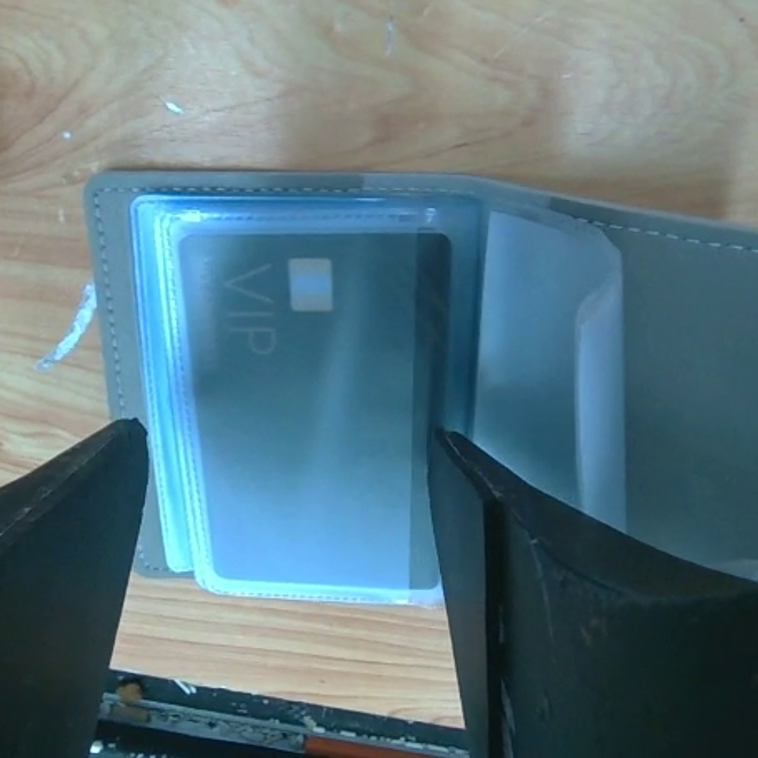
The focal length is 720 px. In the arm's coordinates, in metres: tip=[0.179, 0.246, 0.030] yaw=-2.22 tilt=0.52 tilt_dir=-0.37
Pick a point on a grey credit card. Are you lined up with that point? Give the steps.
Grey credit card: at (312, 307)
Where the gripper would land: (287, 432)
Gap right in the picture ≈ 0.005 m
Gap up in the picture ≈ 0.028 m
Picture right, in the arm's axes = (cos(yaw), sin(yaw)) = (cos(-2.22), sin(-2.22)) = (-0.605, -0.797)
Picture up, in the arm's axes = (-sin(yaw), cos(yaw)) = (0.797, -0.605)
Move = gap right × picture right + gap up × picture up = 0.005 × (-0.605, -0.797) + 0.028 × (0.797, -0.605) = (0.019, -0.021) m
New position = tip + move = (0.179, 0.246) + (0.019, -0.021) = (0.198, 0.225) m
Distance to move = √(0.019² + (-0.021)²) = 0.028 m
Lined up (within 0.02 m)? 0.028 ≥ 0.02, so no
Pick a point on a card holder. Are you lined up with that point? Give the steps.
Card holder: at (690, 365)
Where the gripper would land: (287, 432)
Gap right in the picture ≈ 0.067 m
Gap up in the picture ≈ 0.031 m
Picture right, in the arm's axes = (cos(yaw), sin(yaw)) = (cos(-2.22), sin(-2.22)) = (-0.605, -0.797)
Picture up, in the arm's axes = (-sin(yaw), cos(yaw)) = (0.797, -0.605)
Move = gap right × picture right + gap up × picture up = 0.067 × (-0.605, -0.797) + 0.031 × (0.797, -0.605) = (-0.016, -0.072) m
New position = tip + move = (0.179, 0.246) + (-0.016, -0.072) = (0.163, 0.174) m
Distance to move = √((-0.016)² + (-0.072)²) = 0.074 m
Lined up (within 0.02 m)? 0.074 ≥ 0.02, so no
